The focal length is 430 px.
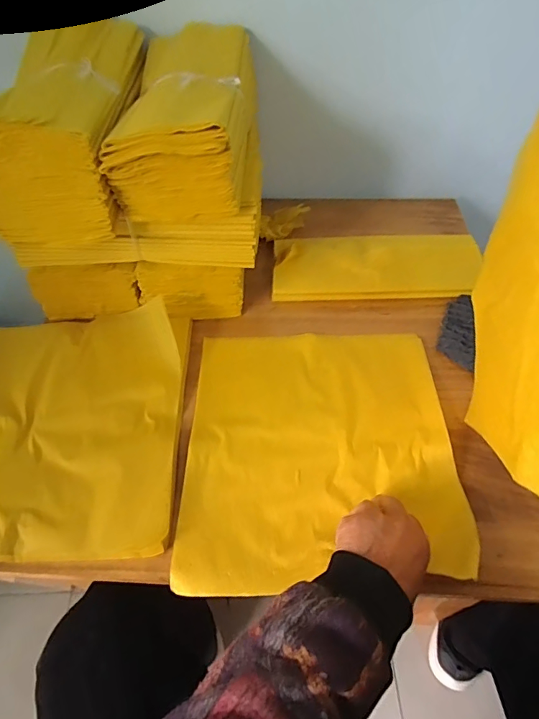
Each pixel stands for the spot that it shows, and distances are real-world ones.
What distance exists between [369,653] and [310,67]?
1.57m

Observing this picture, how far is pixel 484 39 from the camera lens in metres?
1.16

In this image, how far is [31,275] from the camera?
57.7 centimetres

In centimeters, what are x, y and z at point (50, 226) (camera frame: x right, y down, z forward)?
(-25.0, -15.2, 48.9)

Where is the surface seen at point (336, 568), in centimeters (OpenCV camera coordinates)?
(5.4, 16.7, 34.2)

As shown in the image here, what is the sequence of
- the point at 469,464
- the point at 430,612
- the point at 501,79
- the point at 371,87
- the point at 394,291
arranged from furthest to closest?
the point at 371,87
the point at 501,79
the point at 430,612
the point at 394,291
the point at 469,464

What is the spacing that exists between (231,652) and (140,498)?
0.21m

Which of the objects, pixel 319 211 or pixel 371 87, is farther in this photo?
pixel 371 87

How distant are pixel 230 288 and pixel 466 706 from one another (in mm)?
747

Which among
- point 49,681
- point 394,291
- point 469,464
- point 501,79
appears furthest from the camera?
point 501,79

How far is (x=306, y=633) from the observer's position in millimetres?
274

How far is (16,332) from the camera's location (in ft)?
1.95

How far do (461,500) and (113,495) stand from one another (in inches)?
14.23

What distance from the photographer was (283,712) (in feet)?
0.79

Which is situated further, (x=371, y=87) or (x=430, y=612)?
(x=371, y=87)

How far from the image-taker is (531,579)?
0.41 metres

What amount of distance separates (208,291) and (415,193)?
1.24m

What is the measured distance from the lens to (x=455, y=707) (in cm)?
68.0

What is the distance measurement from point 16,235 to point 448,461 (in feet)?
1.80

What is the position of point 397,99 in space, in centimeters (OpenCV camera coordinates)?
(40.5, -82.5, 135.8)

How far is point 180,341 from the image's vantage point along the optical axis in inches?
23.19

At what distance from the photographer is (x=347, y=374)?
545 millimetres
